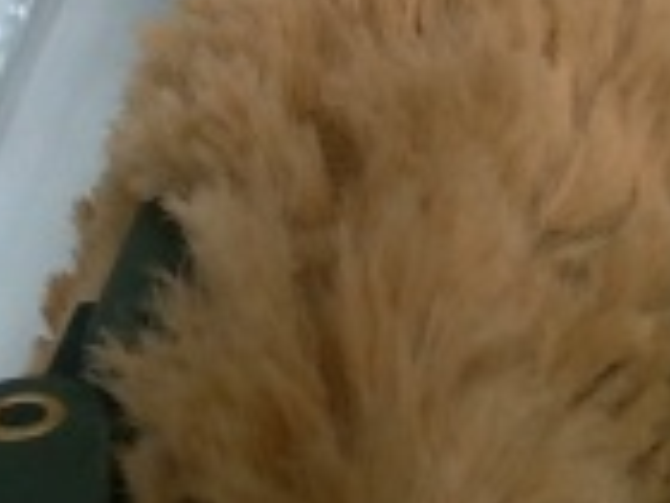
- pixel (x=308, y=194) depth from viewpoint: 8 cm
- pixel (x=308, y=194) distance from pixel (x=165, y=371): 2 cm
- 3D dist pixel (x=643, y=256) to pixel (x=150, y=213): 4 cm
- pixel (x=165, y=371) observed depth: 7 cm
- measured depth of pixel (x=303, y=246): 8 cm
